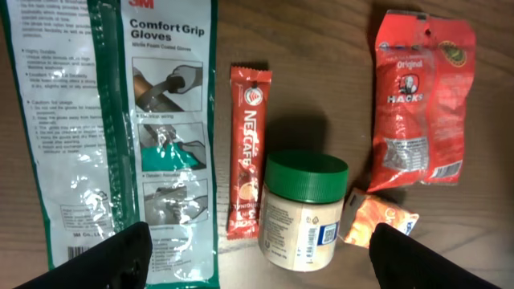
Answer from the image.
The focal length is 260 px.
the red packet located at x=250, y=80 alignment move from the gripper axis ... Left by 0.6 cm; up by 2.6 cm
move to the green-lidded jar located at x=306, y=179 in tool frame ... Right by 3.4 cm; down by 3.0 cm; forward by 8.3 cm
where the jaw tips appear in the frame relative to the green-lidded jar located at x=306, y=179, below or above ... Below
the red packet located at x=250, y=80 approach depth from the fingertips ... 14.0 cm
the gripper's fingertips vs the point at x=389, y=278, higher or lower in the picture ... Higher
